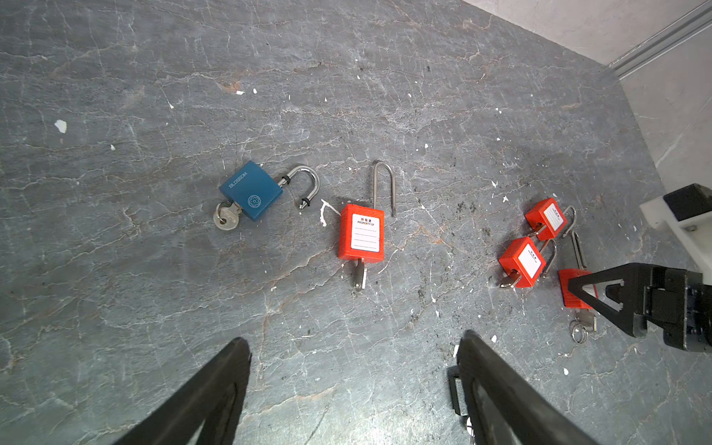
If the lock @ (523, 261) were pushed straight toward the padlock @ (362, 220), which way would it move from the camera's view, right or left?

left

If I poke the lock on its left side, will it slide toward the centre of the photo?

no

